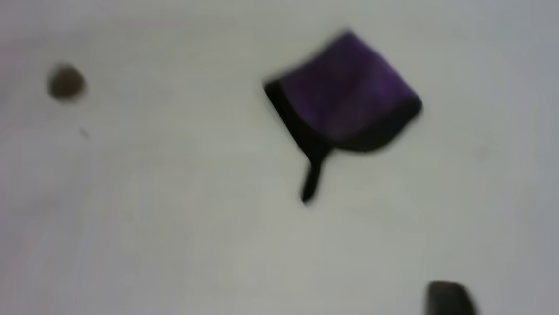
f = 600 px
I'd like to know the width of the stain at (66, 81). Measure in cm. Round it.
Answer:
It measures about 3 cm.
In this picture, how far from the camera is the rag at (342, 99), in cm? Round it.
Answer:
Maybe 57 cm.
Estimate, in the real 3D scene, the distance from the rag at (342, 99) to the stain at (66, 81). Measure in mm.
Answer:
approx 263 mm
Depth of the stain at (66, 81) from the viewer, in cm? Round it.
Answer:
58 cm from the camera.
